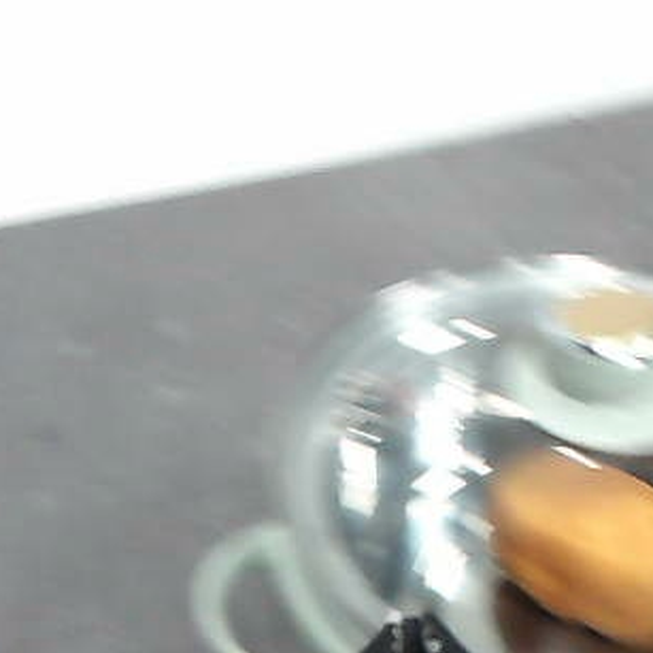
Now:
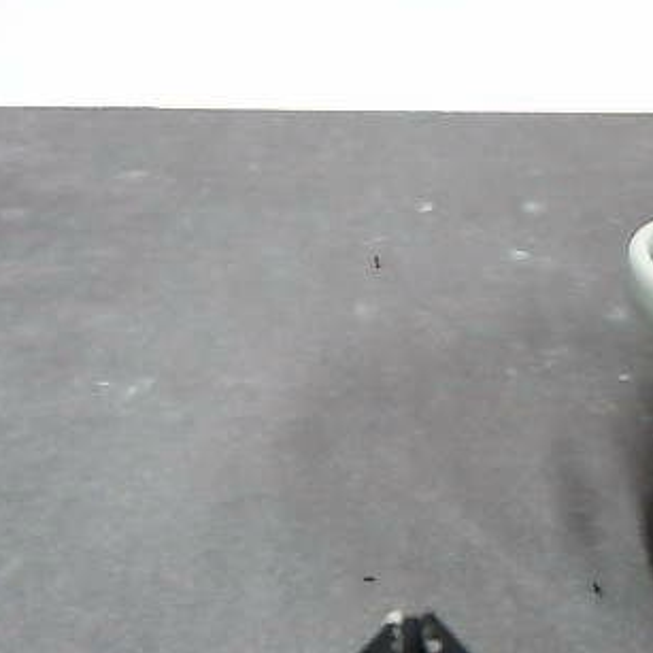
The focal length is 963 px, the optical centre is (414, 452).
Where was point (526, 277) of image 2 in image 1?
[178, 422]
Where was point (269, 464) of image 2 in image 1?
out of view
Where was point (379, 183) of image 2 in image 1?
[30, 329]
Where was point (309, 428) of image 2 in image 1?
[14, 649]
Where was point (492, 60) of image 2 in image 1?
[111, 160]
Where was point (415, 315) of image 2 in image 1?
[87, 492]
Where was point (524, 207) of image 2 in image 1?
[168, 332]
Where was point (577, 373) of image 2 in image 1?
[230, 525]
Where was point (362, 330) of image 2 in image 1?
[43, 522]
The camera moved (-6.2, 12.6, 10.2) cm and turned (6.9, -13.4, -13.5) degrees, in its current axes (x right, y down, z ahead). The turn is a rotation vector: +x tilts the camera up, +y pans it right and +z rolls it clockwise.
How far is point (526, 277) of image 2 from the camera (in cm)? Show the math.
Match in image 1: (178, 422)
Lens distortion: small
Corrected for the turn = (178, 422) rotated by (-6.9, 13.4, 13.5) degrees = (405, 510)
Shift in y = 510 - 277 = 233 px
Pixels from centre = 510 - 452 = 58 px
Depth = (focal length × move down - pixels from centre × move ahead) / shift = (963 × 12.6 - 58 × 10.2) / 233 = (12133.8 - 591.6) / 233 = 11542.2 / 233 = 49.5 cm
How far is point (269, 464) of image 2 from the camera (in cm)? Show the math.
Match in image 1: out of view, so can't triangulate
Depth by eye ≈ 36.2 cm
